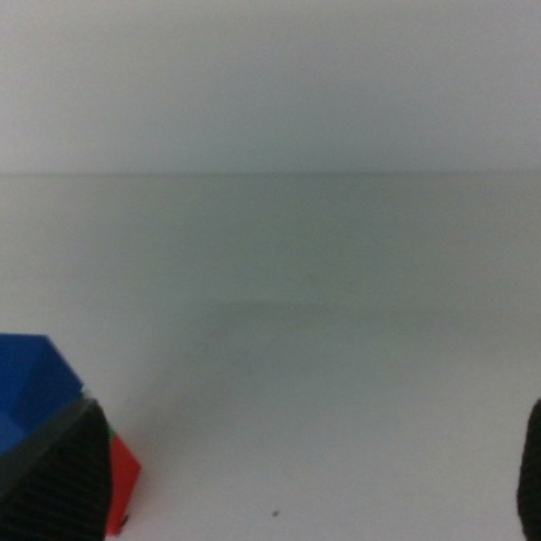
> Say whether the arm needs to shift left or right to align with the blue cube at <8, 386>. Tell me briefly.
The lateral correction needed for the blue cube at <8, 386> is to the left.
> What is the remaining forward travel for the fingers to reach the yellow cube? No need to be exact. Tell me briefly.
I can't find the yellow cube in this picture.
